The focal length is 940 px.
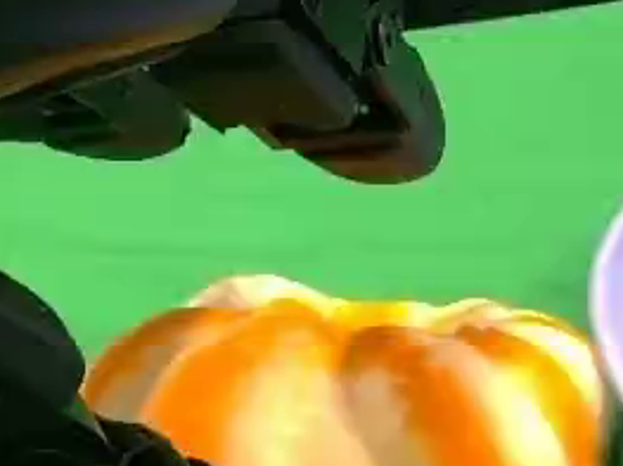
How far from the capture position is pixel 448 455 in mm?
153

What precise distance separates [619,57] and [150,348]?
29.2 centimetres

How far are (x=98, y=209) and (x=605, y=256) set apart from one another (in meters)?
0.205

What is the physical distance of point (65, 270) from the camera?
0.314 m

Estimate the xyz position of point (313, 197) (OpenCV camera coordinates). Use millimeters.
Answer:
(0, -12, 332)

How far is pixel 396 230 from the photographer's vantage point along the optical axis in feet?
0.985

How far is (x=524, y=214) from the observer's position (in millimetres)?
297

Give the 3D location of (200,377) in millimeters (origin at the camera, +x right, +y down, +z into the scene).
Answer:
(-19, 25, 158)

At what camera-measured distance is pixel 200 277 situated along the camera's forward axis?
0.965ft

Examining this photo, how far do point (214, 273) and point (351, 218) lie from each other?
50 millimetres

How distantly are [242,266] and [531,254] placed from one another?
88 millimetres

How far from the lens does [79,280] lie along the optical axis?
0.307 m

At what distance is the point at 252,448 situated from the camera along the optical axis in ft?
0.487

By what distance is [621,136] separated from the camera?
1.093 feet

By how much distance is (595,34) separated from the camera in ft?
1.404

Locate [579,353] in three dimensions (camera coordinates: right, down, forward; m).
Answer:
(0.052, 0.024, 0.185)
